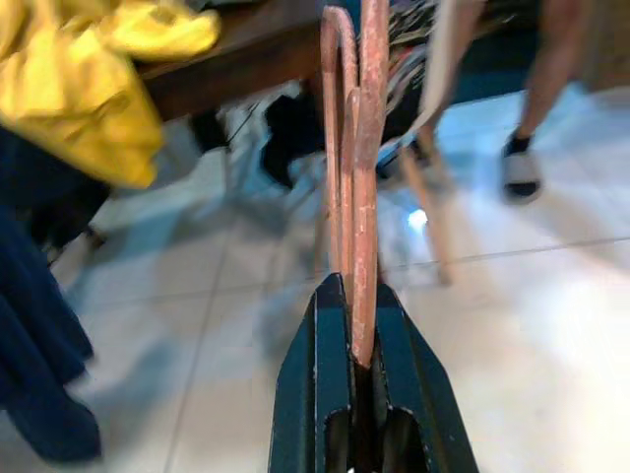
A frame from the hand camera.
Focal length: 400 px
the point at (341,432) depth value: 2.5 inches
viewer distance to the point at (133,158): 21.9 inches
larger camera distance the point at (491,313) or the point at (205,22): the point at (491,313)
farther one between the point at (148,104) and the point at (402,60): the point at (402,60)
